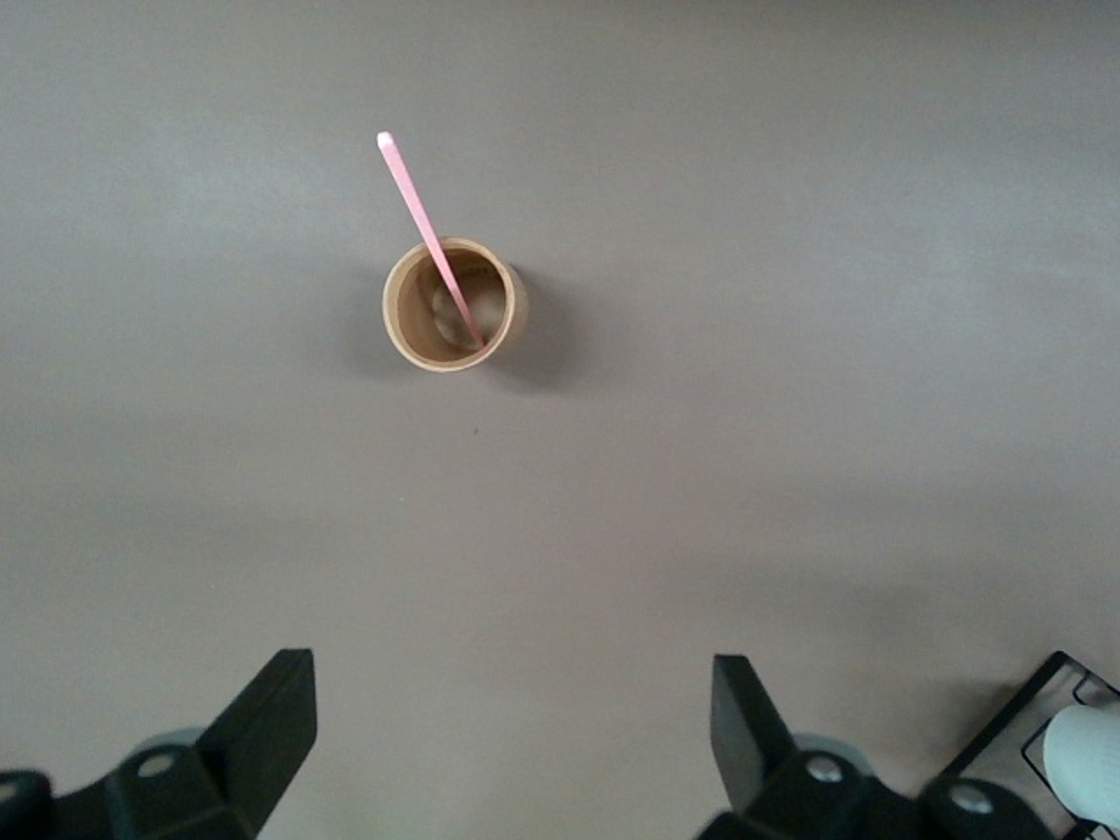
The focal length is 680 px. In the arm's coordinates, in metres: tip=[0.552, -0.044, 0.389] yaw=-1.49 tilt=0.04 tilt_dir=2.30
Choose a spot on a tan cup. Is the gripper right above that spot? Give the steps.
Tan cup: at (426, 324)
Going straight down, the gripper lands at: (561, 428)
Gap right in the picture ~ -0.096 m
Gap up in the picture ~ 0.085 m
Picture right, in the arm's axes = (cos(yaw), sin(yaw)) = (cos(-1.49), sin(-1.49)) = (0.081, -0.997)
Picture up, in the arm's axes = (-sin(yaw), cos(yaw)) = (0.997, 0.081)
Move = gap right * picture right + gap up * picture up = -0.096 * (0.081, -0.997) + 0.085 * (0.997, 0.081) = (0.077, 0.103) m
New position = tip + move = (0.552, -0.044) + (0.077, 0.103) = (0.629, 0.059) m
Distance to move = sqrt(0.077**2 + 0.103**2) = 0.129 m
Lined up (within 0.02 m)? 0.129 >= 0.02, so no
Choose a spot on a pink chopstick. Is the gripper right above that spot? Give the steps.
Pink chopstick: at (387, 144)
Going straight down, the gripper lands at: (561, 428)
Gap right in the picture ~ -0.080 m
Gap up in the picture ~ 0.174 m
Picture right, in the arm's axes = (cos(yaw), sin(yaw)) = (cos(-1.49), sin(-1.49)) = (0.081, -0.997)
Picture up, in the arm's axes = (-sin(yaw), cos(yaw)) = (0.997, 0.081)
Move = gap right * picture right + gap up * picture up = -0.080 * (0.081, -0.997) + 0.174 * (0.997, 0.081) = (0.167, 0.094) m
New position = tip + move = (0.552, -0.044) + (0.167, 0.094) = (0.719, 0.050) m
Distance to move = sqrt(0.167**2 + 0.094**2) = 0.192 m
Lined up (within 0.02 m)? 0.192 >= 0.02, so no
